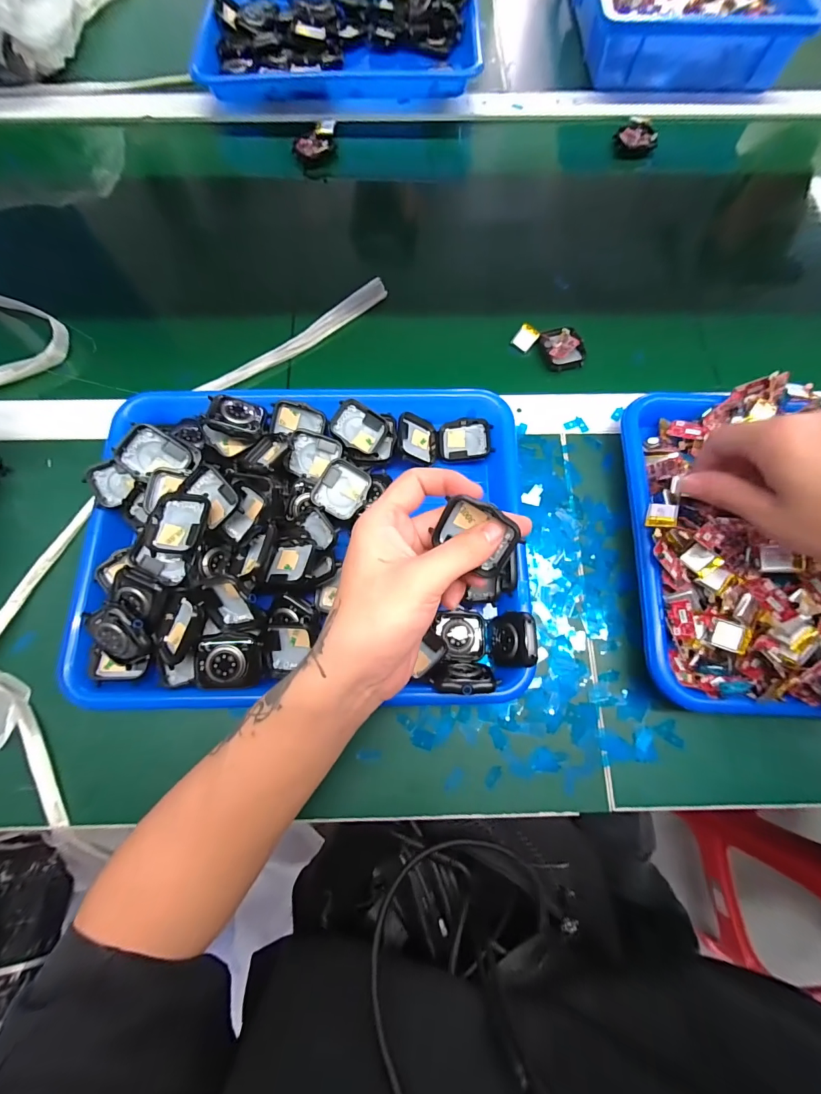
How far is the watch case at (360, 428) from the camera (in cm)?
33.0
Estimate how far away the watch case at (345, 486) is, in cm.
31.1
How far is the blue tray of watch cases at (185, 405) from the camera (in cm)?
30.7
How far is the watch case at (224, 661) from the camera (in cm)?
27.1
